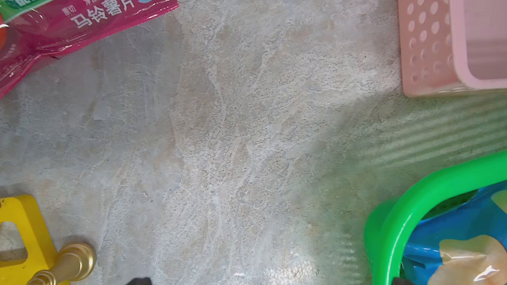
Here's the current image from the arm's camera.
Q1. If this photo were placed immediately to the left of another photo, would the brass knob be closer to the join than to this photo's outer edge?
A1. no

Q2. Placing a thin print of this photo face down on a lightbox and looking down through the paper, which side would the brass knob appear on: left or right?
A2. right

